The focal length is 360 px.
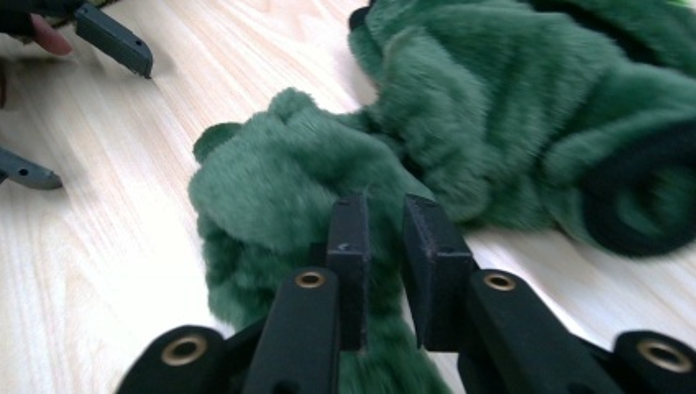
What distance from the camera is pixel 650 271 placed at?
0.139m

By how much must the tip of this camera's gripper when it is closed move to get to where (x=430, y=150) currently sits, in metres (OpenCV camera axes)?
(0.023, -0.024, 0.022)

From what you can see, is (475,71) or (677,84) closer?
(677,84)

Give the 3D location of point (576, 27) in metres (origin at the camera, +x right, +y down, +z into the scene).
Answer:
(0.082, -0.060, 0.126)

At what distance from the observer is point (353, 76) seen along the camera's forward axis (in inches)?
7.97

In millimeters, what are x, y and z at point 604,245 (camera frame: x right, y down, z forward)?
(90, 17, 124)

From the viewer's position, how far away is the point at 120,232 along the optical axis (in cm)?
17.0

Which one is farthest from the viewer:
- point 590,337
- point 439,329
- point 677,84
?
point 590,337

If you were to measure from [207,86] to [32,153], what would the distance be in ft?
0.341

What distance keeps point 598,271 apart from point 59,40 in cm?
29.7

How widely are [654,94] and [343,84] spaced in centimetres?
13.6

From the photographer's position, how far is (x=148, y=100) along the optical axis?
210mm

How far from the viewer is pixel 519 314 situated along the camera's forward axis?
5.9 cm

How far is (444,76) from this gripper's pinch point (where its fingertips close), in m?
0.065

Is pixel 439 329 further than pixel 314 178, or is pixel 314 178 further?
pixel 314 178

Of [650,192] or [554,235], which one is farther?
[554,235]

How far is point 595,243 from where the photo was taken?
0.416 feet

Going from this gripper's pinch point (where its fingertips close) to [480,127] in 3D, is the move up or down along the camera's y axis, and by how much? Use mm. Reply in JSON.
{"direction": "up", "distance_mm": 33}

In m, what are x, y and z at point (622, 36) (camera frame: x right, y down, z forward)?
(0.115, -0.067, 0.147)

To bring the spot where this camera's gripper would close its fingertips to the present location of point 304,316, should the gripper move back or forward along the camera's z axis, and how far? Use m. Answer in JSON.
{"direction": "back", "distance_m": 0.053}

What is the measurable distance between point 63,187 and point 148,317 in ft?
0.307

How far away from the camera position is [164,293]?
0.503 feet

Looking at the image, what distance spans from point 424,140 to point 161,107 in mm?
157

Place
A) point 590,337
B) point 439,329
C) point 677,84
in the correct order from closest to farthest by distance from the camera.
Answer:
point 439,329
point 677,84
point 590,337

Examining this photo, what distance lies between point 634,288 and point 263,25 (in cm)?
24.1

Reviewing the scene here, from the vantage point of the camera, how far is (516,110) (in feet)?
0.435

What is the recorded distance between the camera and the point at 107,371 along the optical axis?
140mm
